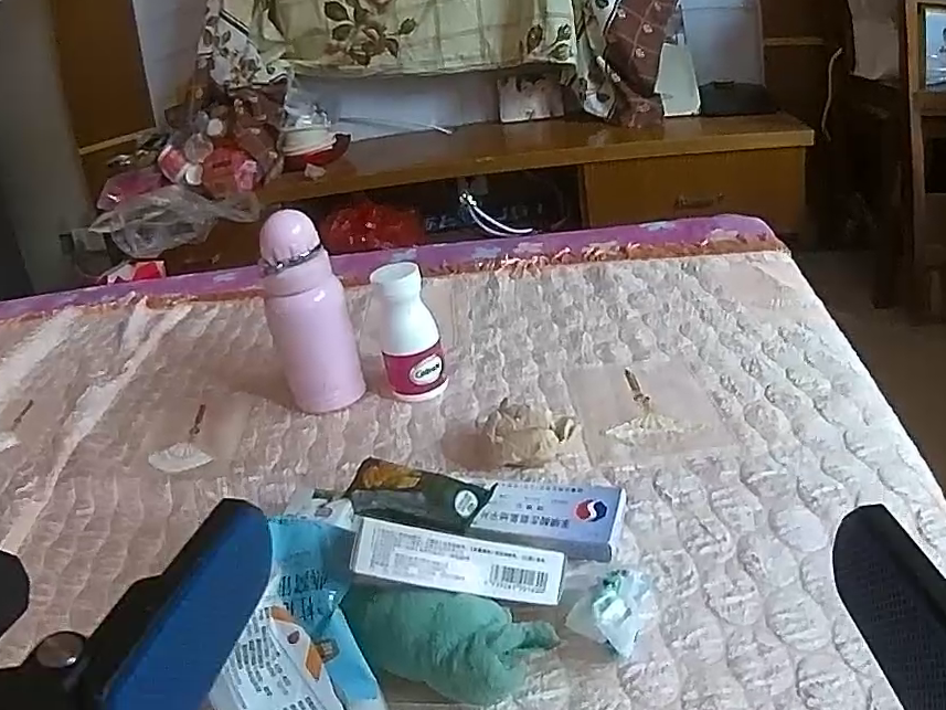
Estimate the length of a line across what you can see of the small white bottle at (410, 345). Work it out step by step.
Real span ≈ 11.4 cm
Edges: (396, 262), (420, 400)
Apparent span = √((420 - 396)² + (400 - 262)²) = 140 px
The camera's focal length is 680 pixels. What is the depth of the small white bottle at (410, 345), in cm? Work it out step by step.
Distance = focal length · real span / apparent span = 680 · 11.4 / 140 = 55.4 cm
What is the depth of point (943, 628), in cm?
6.8
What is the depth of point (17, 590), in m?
0.12
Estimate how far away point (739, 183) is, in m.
1.51
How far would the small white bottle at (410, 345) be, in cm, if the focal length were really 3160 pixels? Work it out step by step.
Distance = focal length · real span / apparent span = 3160 · 11.4 / 140 = 257.3 cm
